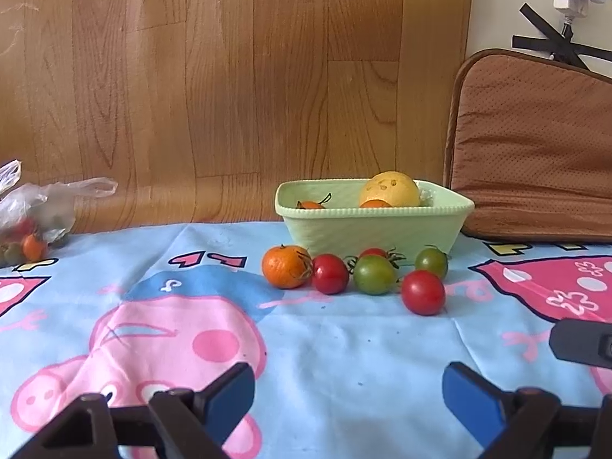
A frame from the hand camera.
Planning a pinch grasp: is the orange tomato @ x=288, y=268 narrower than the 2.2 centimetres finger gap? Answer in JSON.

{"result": false}

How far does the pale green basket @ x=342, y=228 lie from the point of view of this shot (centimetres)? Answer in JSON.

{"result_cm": 31.7}

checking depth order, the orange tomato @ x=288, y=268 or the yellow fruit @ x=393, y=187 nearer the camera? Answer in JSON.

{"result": "orange tomato"}

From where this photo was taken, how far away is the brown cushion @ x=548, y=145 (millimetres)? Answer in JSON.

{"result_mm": 504}

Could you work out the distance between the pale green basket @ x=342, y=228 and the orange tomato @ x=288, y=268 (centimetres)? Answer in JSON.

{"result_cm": 5.7}

